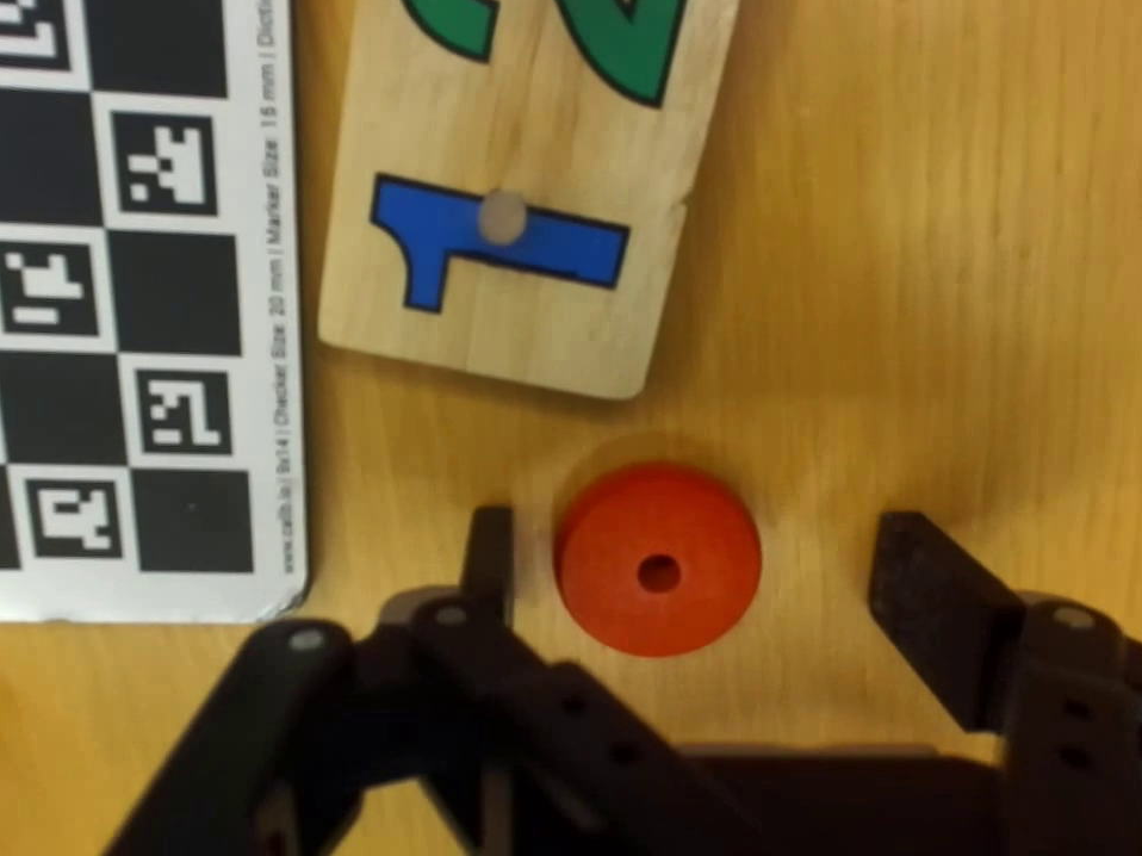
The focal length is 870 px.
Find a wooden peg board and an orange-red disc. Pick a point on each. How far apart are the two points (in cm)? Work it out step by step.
Wooden peg board: pixel (485, 343), depth ≈ 14.0 cm
Orange-red disc: pixel (659, 559), depth ≈ 15.7 cm
Gap in the image plane ≈ 4.8 cm
Depth gap = 15.7 - 14.0 = 1.7 cm
Distance = √(gap in the image plane² + depth gap²) = √(4.8² + 1.7²) = 5.1 cm
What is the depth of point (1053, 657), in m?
0.109
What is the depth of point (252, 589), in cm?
15.7
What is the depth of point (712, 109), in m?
0.139
